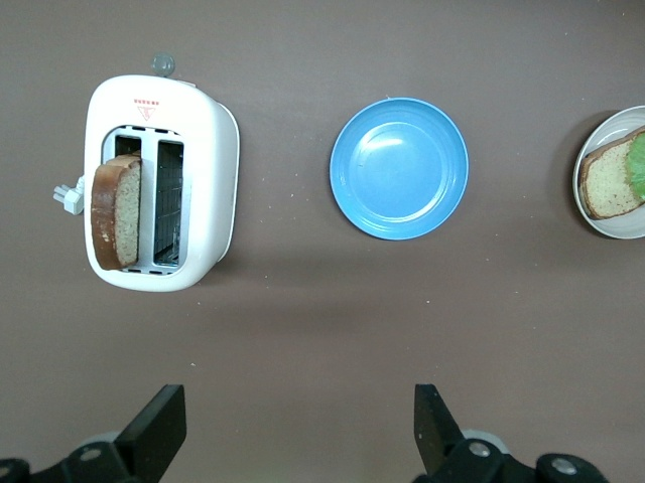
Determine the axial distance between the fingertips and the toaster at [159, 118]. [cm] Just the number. 23.3
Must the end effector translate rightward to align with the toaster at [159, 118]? no
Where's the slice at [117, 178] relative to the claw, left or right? left
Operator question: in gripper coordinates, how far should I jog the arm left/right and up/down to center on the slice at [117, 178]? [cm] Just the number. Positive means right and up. -17.2, 10.5
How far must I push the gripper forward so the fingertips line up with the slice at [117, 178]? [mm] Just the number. 183
